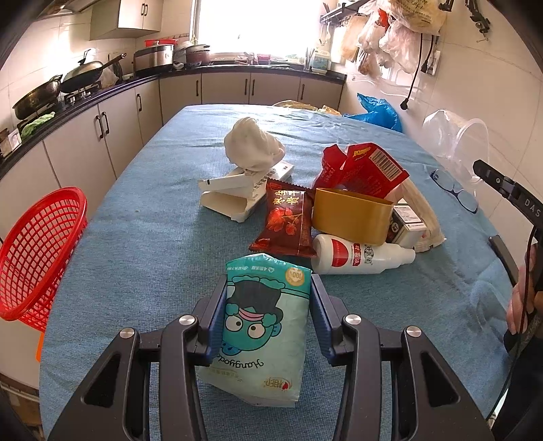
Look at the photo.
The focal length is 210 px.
Quick one: depth of the blue-clothed table at (153, 244)? In cm, please. 15.3 cm
Find the depth of the point at (296, 178). In cm, please. 24.6 cm
Which has the lower depth value, the point at (362, 115) or the teal tissue pack at (263, 326)? the teal tissue pack at (263, 326)
Kindly provide the distance between the point at (332, 58) and the teal tissue pack at (263, 326). In cm, please. 201.3 cm
The point at (133, 138) vs the point at (343, 360), which is nearer the lens? the point at (343, 360)
